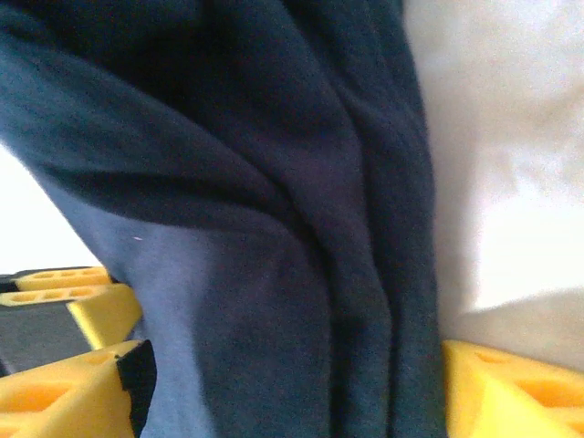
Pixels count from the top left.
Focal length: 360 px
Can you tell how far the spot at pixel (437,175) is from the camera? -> 83 mm
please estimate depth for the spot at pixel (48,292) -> 176 mm
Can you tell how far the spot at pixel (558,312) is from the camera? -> 73 mm
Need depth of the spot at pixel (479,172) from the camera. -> 77 mm
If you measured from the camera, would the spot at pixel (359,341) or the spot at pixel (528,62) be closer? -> The spot at pixel (528,62)
